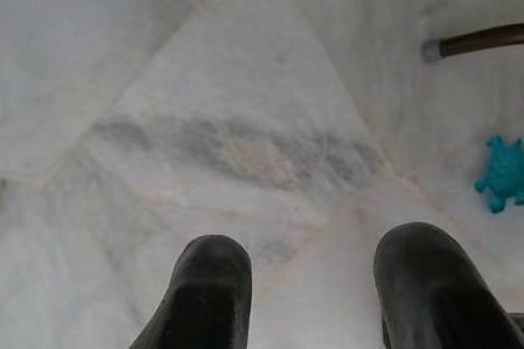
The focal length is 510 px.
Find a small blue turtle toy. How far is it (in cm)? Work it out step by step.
Pixel: (510, 163)
Edge pixels: (491, 210), (521, 142)
Size in the image = sqrt((521 - 491)**2 + (210 - 142)**2) = 74 px
Real size ~ 8.9 cm
Depth = focal length * real size / size in the image = 510 * 8.9 / 74 = 61.3 cm
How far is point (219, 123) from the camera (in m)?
0.656
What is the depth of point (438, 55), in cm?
62.6
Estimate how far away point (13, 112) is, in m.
0.691
